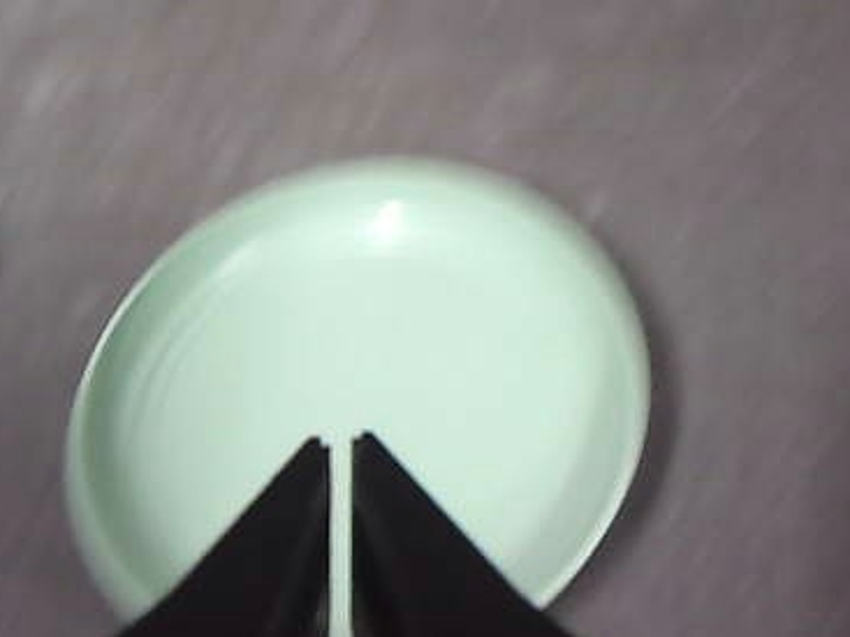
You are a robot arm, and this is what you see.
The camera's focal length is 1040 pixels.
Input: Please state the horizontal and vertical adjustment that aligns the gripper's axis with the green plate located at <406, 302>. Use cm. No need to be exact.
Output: Right 3cm, down 10cm.
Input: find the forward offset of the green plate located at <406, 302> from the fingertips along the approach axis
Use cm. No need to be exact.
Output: 26cm.
